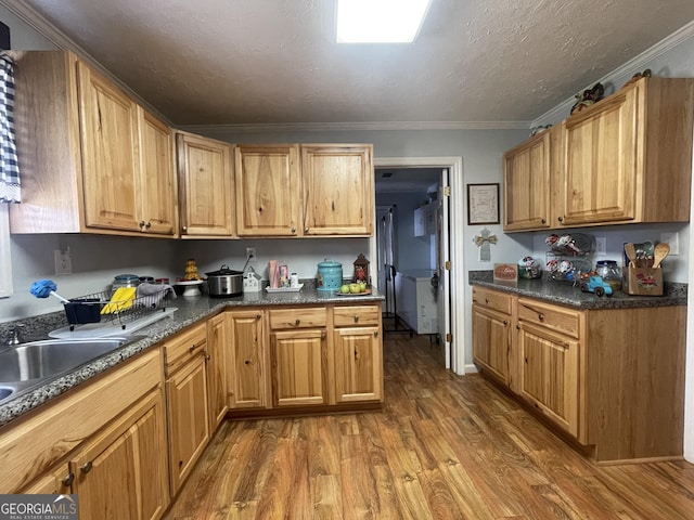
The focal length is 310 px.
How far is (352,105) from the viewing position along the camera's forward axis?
7.91 feet

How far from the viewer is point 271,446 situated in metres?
1.91

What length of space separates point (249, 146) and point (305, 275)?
3.86 feet

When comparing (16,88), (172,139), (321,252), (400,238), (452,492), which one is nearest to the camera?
(16,88)

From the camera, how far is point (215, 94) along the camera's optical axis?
2.19 metres

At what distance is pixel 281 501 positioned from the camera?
1495mm

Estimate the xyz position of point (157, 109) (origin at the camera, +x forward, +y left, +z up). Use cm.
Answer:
(243, 150, 119)

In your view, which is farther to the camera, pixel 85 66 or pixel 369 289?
pixel 369 289

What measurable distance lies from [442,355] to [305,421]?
1.75 m

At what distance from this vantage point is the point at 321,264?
250 cm

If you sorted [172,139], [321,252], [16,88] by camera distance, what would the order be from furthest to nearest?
[321,252]
[172,139]
[16,88]

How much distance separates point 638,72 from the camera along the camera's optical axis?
6.26 ft

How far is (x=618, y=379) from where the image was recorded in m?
1.67

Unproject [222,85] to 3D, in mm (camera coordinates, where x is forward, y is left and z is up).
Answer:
(2057, 836, 1180)

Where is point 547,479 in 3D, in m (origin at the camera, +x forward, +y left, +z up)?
(1.59, -1.04, -1.15)

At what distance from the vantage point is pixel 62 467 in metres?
0.84

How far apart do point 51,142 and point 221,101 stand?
1.30 meters

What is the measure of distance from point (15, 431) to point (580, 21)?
268 centimetres

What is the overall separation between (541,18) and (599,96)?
884mm

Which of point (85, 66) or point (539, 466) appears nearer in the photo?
point (85, 66)

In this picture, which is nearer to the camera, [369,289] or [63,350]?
[63,350]

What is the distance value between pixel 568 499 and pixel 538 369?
72 centimetres

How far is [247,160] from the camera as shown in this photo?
2.41m
